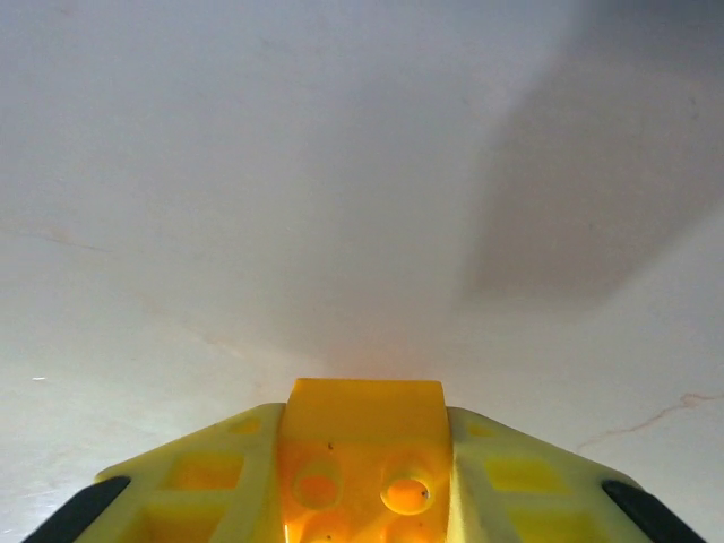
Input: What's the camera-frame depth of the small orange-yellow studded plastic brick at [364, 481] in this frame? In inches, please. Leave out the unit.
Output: 3.0
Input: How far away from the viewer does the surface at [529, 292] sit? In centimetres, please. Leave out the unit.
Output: 10.4
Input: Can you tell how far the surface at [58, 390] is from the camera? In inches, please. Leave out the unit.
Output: 4.9
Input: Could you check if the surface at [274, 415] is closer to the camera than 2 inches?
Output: no
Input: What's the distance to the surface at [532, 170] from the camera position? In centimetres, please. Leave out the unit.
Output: 9.5
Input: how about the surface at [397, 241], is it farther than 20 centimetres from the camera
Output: no
